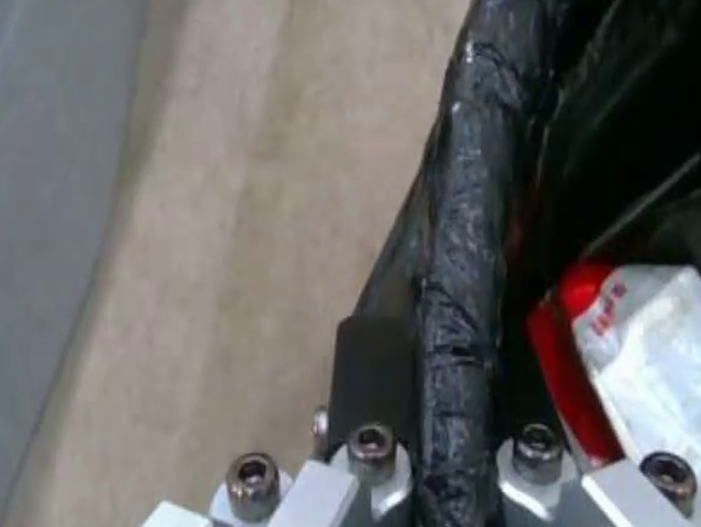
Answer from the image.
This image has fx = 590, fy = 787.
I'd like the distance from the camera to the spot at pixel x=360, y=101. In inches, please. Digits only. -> 23.5
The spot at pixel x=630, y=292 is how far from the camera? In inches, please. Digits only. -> 10.0
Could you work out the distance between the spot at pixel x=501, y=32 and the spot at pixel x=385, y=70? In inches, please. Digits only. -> 20.1
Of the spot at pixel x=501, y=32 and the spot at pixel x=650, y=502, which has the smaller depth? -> spot at pixel x=650, y=502
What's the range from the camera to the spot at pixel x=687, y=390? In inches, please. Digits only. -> 9.2
